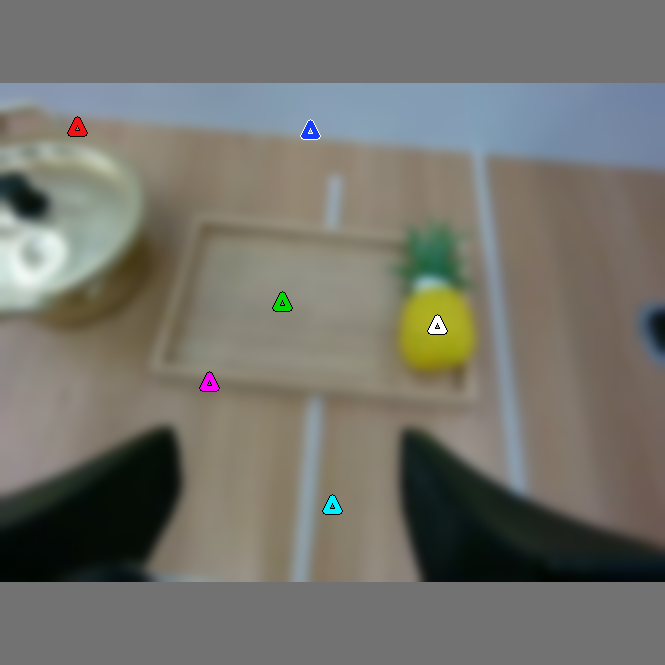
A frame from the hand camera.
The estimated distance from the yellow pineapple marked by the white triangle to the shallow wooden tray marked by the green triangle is 0.14 m.
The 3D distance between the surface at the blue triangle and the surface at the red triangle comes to 0.27 m.
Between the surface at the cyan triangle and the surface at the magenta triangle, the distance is 0.14 m.
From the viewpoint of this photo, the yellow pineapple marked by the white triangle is 0.30 m away.
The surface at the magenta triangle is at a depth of 0.33 m.
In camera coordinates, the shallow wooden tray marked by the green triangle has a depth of 0.36 m.
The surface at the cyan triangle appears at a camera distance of 0.30 m.
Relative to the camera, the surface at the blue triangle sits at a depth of 0.46 m.
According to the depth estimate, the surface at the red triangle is 0.45 m from the camera.
